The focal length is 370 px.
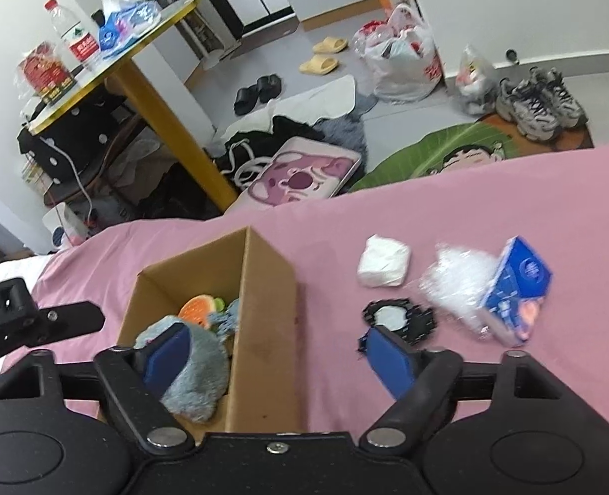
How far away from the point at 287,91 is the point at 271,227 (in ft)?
4.85

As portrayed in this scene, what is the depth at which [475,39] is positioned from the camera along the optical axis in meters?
1.03

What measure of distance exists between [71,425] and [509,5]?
4.552ft

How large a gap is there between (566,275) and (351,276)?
0.21 metres

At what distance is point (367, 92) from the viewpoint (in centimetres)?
141.4

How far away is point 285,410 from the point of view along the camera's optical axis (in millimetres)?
264

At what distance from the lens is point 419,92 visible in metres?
1.22

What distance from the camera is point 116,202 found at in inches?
49.40

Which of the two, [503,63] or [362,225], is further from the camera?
[503,63]

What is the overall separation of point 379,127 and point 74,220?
1.16 metres

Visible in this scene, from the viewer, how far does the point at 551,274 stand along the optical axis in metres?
0.26

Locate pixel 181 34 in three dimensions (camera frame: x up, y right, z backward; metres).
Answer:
(1.654, -0.931, -2.431)

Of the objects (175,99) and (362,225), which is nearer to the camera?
(362,225)

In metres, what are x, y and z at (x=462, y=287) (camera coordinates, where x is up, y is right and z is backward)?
(-0.033, 0.128, -0.281)

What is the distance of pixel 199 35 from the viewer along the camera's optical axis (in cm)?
259.0

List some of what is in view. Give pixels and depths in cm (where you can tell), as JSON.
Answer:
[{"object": "grey plush", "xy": [197, 385], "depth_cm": 30.5}, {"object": "clear plastic bag", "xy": [457, 290]}, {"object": "white wad", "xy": [384, 260], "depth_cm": 33.3}, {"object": "blue pack", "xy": [517, 295], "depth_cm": 24.7}]

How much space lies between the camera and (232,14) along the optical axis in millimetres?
2616

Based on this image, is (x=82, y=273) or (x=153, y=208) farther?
(x=153, y=208)
